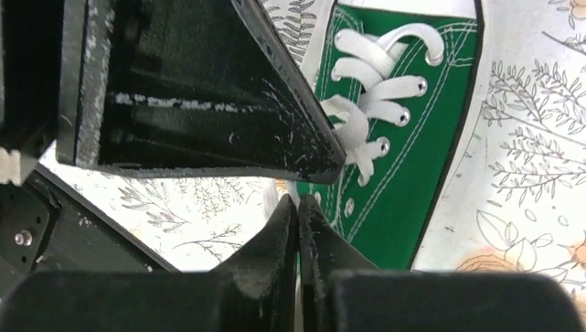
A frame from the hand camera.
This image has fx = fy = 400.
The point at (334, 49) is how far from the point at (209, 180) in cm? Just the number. 13.9
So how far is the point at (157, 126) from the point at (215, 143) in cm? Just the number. 1.8
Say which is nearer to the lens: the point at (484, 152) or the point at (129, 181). point at (484, 152)
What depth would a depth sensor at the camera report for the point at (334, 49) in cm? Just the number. 20.1
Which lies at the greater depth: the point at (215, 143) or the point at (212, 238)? point at (212, 238)
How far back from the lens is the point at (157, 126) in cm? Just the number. 11.6
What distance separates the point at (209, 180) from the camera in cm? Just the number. 28.9
